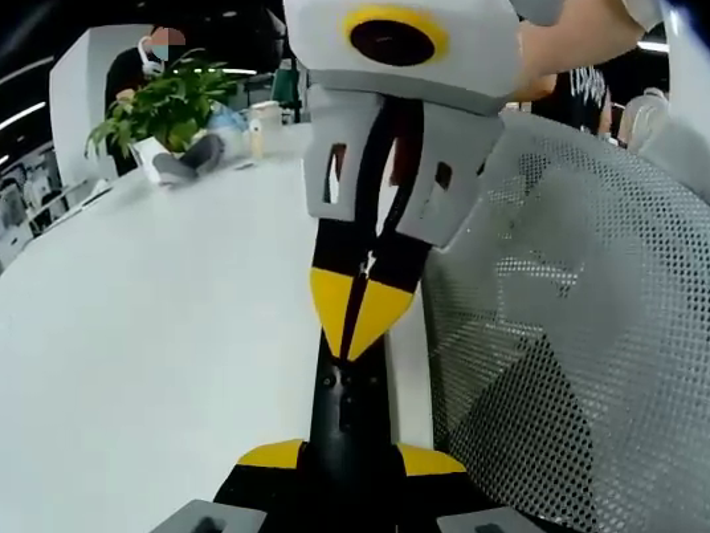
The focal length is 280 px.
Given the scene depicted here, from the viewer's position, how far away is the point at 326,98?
101mm

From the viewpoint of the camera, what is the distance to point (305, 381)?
0.152 m

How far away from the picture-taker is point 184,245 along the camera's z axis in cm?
28.6

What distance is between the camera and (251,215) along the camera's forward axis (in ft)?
1.128

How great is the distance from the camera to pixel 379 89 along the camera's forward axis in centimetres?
9.0

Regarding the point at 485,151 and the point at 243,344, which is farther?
the point at 243,344

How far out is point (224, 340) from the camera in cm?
17.5

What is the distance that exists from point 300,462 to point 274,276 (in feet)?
0.557

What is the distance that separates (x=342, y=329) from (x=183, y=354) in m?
0.122

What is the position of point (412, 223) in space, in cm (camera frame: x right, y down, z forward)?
(2.3, -1.8, 11.1)

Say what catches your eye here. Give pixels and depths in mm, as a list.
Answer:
- small pale bottle [257, 131]: 549 mm
- slim black remote control [347, 407]: 121 mm
- green potted plant [167, 106]: 434 mm

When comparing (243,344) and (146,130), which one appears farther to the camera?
(146,130)

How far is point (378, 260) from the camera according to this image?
118 mm

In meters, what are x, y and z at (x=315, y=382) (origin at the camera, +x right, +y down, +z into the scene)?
(-0.021, 0.061, 0.138)

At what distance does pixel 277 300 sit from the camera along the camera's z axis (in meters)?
0.210

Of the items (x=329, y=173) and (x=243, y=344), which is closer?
(x=329, y=173)

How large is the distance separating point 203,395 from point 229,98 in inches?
26.32

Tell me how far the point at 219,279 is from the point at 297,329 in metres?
0.101
